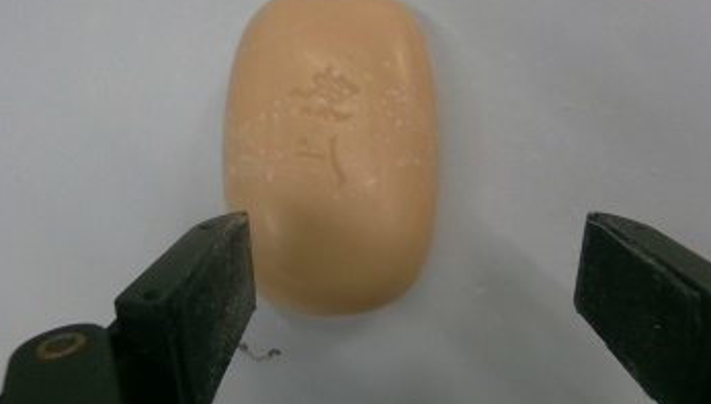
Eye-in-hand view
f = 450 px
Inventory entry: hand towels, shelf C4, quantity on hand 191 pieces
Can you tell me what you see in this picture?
A worn orange bar of soap with faint engraved marks lies on a pale surface, with dark gripper jaws on either side and a tiny scrap of thread nearby.

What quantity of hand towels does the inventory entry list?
191 pieces

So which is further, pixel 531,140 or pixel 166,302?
When pixel 531,140 and pixel 166,302 are compared by camera distance, the farther is pixel 531,140.

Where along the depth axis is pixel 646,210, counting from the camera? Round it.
The image puts pixel 646,210 at a depth of 5 inches.

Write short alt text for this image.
An orange soap bar on a pale surface between two dark gripper jaws.

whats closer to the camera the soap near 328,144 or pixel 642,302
Measured from the camera, the closer of the soap near 328,144 and pixel 642,302 is pixel 642,302.

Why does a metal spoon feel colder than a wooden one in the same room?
Metal conducts heat away from your hand faster than wood does.

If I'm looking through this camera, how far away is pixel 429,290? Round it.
The estimated depth of pixel 429,290 from the camera is 5 inches.

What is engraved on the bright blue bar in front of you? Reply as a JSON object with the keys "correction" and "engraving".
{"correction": "The bar is orange, not bright blue.", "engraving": "worn character-like marks that are hard to read"}

